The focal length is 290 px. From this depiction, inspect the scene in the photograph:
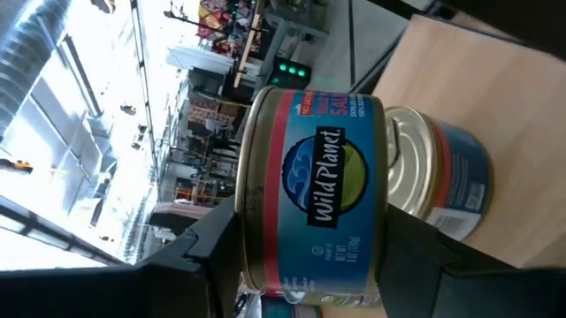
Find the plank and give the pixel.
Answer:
(478, 71)

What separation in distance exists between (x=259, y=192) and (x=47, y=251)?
141.09 inches

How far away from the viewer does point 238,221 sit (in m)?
0.08

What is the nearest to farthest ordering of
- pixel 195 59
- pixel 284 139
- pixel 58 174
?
pixel 284 139
pixel 58 174
pixel 195 59

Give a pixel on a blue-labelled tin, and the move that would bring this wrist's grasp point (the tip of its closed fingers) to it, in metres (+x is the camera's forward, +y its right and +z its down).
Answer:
(309, 185), offset (-0.022, -0.002, -0.010)

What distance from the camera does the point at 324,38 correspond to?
10.803 feet

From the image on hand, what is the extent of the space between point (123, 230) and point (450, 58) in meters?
4.94

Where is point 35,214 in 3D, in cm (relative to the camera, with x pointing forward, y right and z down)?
(263.6, -226.8, 52.5)

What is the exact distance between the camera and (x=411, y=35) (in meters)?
0.26

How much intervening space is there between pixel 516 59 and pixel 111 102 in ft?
15.08

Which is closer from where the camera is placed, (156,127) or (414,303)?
(414,303)

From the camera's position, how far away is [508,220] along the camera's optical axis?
14.7 cm

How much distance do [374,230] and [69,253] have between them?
3959mm

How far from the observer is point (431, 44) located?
0.24m

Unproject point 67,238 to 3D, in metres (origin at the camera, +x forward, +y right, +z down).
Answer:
(3.128, -2.341, 0.894)

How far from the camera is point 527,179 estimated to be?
0.14 metres

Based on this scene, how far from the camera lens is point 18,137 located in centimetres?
277.6

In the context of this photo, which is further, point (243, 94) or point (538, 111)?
point (243, 94)

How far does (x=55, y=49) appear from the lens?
2.69 m
